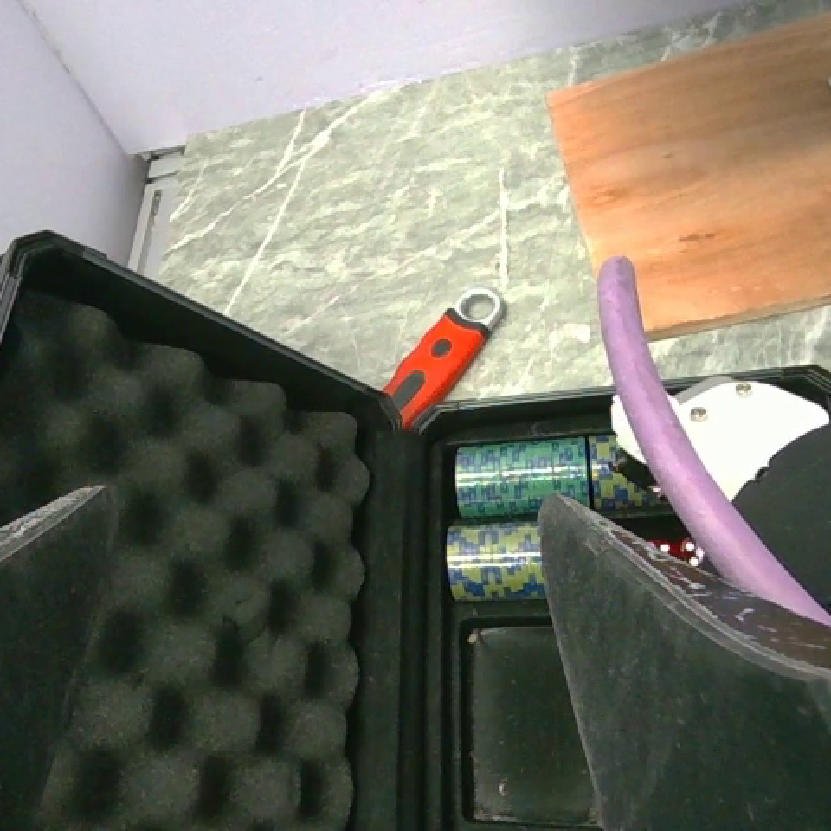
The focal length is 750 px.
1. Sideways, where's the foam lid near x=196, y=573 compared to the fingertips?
Maybe 0.062 metres left.
